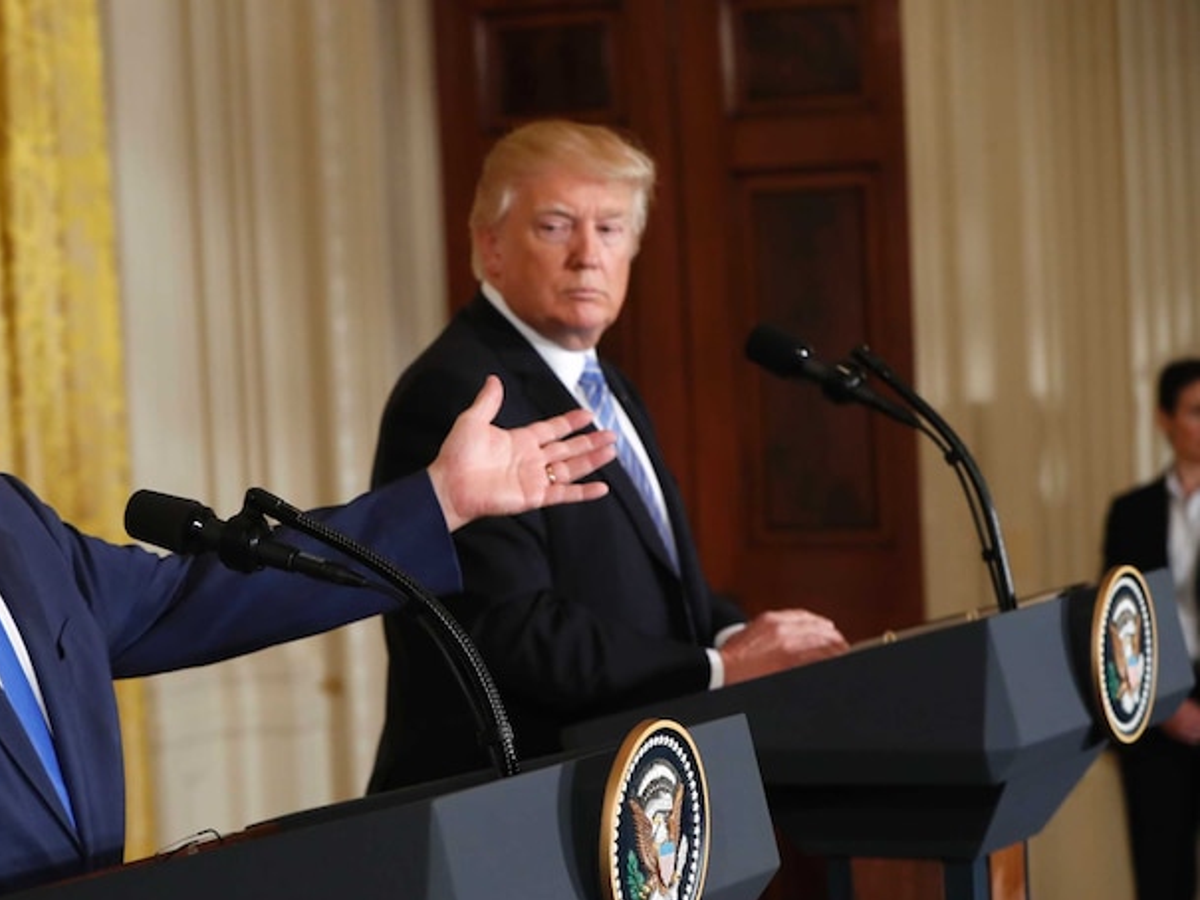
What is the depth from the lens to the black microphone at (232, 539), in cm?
429.3
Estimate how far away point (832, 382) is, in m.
6.43
